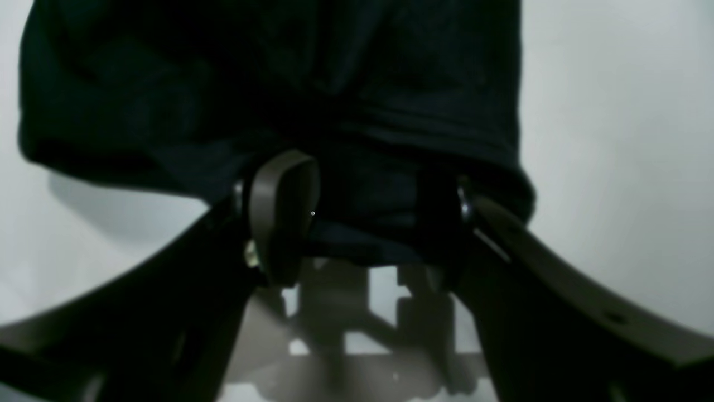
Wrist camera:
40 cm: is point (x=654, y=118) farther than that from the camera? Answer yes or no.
No

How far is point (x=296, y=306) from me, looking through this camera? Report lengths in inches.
6.4 in

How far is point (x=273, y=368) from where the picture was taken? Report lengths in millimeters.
163 mm

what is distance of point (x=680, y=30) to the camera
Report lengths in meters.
0.179 m

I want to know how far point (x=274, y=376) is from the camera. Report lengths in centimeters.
16.4 cm

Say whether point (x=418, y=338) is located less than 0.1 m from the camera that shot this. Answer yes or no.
No

